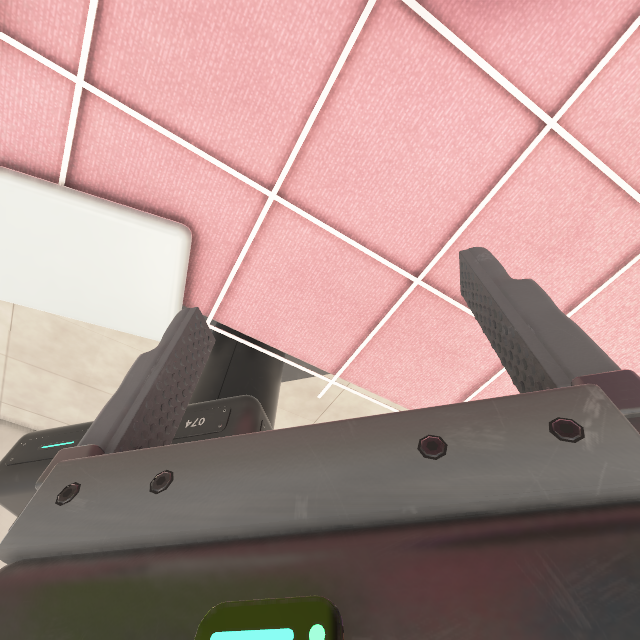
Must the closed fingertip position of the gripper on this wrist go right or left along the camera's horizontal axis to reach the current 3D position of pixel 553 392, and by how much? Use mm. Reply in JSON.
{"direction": "right", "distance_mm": 38}

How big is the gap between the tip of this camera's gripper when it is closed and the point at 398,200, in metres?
0.18

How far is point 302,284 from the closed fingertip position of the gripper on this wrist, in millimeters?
191

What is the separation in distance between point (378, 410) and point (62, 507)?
151.6cm

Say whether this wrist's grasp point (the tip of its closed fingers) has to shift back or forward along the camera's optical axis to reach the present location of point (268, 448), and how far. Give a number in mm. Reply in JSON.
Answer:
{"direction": "back", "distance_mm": 86}

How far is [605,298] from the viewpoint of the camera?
0.35m

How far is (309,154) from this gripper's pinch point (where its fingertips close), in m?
0.17

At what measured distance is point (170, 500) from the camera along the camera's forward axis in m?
0.06

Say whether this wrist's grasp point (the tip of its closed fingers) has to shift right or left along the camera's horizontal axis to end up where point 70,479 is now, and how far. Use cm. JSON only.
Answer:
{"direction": "left", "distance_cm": 5.4}

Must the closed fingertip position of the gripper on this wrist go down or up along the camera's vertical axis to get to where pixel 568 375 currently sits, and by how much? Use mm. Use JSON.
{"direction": "down", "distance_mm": 21}

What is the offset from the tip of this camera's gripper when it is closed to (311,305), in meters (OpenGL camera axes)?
(-0.011, 0.006, -0.202)

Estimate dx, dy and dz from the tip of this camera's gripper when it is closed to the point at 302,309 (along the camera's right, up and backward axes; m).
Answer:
(-0.020, 0.002, -0.205)

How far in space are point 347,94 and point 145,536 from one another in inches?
11.14

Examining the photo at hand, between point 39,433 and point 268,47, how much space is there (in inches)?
20.36

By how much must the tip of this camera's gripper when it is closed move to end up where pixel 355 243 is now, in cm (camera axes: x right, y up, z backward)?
(2.8, 5.8, -15.7)

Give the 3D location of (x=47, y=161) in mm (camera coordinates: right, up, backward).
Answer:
(-217, 126, -285)

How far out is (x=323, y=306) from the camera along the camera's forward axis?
1.170 ft

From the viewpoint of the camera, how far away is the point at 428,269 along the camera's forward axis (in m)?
0.32

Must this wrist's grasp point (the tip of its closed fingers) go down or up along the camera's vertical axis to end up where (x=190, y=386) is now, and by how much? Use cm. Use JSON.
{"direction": "down", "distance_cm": 3.5}

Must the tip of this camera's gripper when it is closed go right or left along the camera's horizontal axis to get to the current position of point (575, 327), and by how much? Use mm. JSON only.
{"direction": "right", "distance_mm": 62}
